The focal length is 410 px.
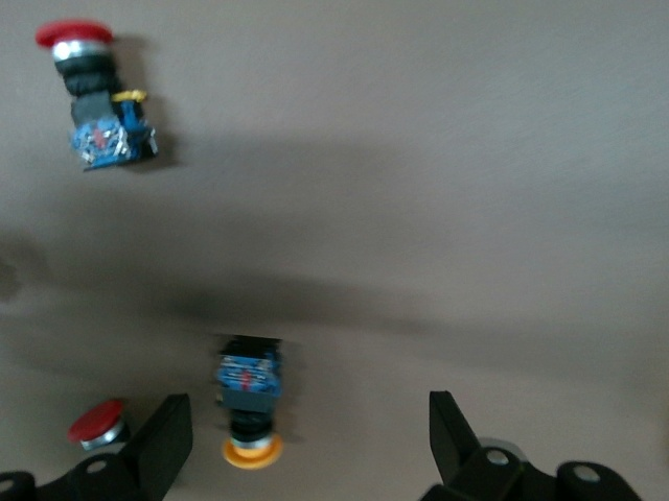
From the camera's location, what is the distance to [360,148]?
0.234 meters

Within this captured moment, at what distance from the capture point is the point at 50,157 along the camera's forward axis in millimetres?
266

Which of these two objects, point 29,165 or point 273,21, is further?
point 29,165

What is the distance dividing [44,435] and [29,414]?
21 millimetres

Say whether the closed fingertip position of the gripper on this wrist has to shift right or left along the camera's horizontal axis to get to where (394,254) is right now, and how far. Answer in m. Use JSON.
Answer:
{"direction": "right", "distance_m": 0.046}

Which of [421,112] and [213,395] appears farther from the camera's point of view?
[213,395]

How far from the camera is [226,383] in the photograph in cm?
25.3

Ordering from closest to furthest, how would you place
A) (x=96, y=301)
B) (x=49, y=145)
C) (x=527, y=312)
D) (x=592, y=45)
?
(x=592, y=45)
(x=527, y=312)
(x=49, y=145)
(x=96, y=301)

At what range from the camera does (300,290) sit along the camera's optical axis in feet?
0.859

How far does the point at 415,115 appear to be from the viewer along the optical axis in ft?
0.738

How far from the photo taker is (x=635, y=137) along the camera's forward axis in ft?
0.691

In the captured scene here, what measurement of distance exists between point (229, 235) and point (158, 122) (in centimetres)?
8.2

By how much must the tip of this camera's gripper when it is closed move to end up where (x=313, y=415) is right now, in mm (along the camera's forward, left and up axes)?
(121, 6, -56)

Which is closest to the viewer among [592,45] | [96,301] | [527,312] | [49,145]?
[592,45]

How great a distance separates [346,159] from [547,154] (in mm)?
111

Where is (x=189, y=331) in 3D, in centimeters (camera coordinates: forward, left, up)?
(28.3, 10.3, -5.6)

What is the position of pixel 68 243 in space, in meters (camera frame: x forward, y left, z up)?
(0.280, 0.188, 0.006)

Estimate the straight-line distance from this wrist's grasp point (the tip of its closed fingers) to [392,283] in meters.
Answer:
0.107

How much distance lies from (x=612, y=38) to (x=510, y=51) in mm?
48

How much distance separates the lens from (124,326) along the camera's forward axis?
29.0cm

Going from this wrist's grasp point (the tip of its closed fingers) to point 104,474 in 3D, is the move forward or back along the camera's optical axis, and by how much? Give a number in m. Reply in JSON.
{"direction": "back", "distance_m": 0.064}

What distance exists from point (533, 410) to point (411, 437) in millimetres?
82

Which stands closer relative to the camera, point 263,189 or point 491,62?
point 491,62

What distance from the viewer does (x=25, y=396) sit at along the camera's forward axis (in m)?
0.321

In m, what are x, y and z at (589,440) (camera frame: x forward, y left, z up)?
(0.257, -0.162, -0.122)

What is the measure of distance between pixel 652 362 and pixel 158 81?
341 mm

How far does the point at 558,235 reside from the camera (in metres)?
0.229
